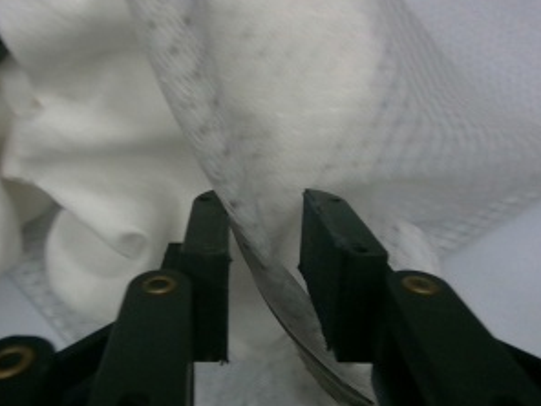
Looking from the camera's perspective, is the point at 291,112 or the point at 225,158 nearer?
the point at 225,158

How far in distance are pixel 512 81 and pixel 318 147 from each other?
7.50 inches

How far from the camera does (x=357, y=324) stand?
7.6cm

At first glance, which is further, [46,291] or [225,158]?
[46,291]

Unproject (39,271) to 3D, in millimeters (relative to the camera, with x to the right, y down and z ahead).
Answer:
(-104, 31, 169)

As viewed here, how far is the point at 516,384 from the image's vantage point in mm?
52

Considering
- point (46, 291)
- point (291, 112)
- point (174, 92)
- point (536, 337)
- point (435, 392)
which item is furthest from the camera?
point (536, 337)

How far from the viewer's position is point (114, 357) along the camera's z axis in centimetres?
5.3

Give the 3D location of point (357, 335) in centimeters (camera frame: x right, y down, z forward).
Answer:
(1.6, 2.5, 7.7)

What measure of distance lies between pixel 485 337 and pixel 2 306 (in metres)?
0.189

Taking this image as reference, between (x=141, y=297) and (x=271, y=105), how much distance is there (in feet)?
0.257

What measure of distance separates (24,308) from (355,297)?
0.524 feet

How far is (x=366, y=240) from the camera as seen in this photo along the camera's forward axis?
0.080 meters

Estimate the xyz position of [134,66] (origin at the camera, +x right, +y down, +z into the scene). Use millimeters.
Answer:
(-46, -46, 129)

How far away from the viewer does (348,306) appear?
7.6 centimetres

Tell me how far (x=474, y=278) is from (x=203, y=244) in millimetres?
188

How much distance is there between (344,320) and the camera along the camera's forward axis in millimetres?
76

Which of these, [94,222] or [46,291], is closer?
[94,222]

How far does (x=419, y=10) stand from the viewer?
0.256 meters

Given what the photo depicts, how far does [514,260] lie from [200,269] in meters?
0.210

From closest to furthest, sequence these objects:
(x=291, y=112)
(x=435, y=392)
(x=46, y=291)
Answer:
(x=435, y=392) < (x=291, y=112) < (x=46, y=291)

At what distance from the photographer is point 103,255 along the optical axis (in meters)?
0.156

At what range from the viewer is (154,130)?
130 mm
